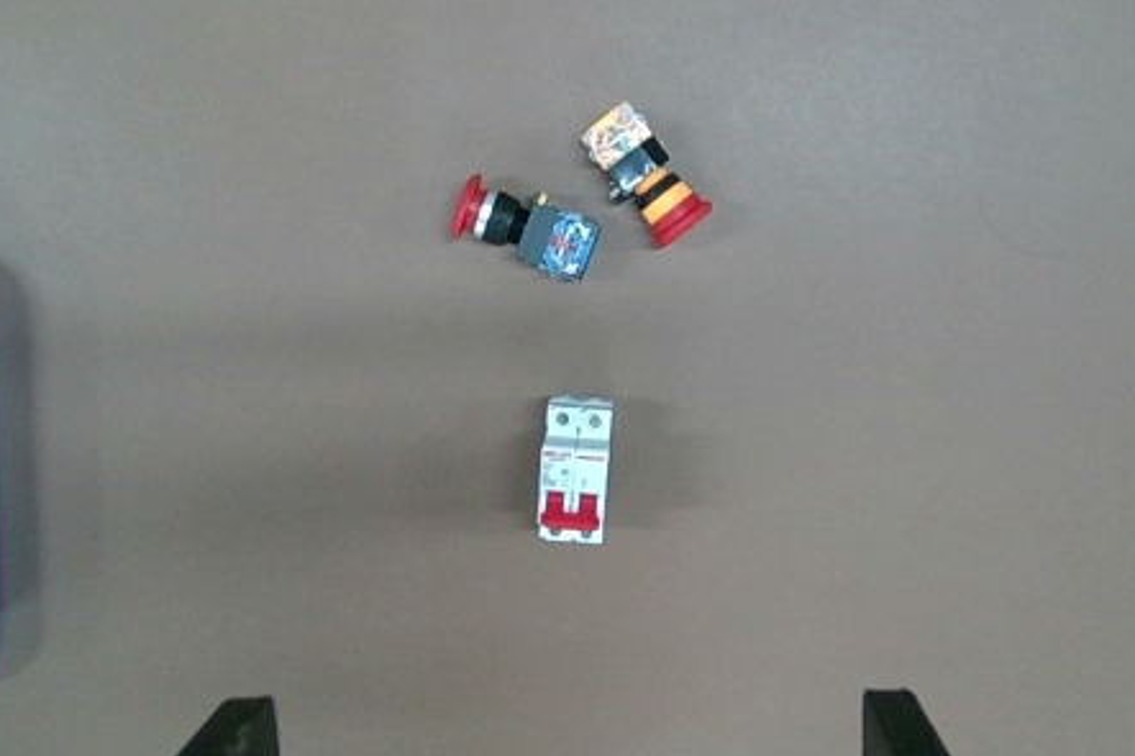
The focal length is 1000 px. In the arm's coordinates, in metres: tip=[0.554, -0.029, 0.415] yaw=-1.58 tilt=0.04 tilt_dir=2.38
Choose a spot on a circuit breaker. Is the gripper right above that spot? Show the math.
Circuit breaker: pixel (575, 465)
Going straight down, the gripper lands at: (627, 350)
Offset right in the image ≈ -0.028 m
Offset up in the image ≈ -0.052 m
Image right, in the arm's axes = (cos(yaw), sin(yaw)) = (cos(-1.58), sin(-1.58)) = (-0.009, -1.000)
Image up, in the arm's axes = (-sin(yaw), cos(yaw)) = (1.000, -0.009)
Move = offset right × image right + offset up × image up = -0.028 × (-0.009, -1.000) + (-0.052) × (1.000, -0.009) = (-0.052, 0.028) m
Goal = tip + move = (0.554, -0.029) + (-0.052, 0.028) = (0.502, -0.001) m
Length of the move = √((-0.052)² + 0.028²) = 0.059 m
Lined up (within 0.02 m)? 0.059 ≥ 0.02, so no
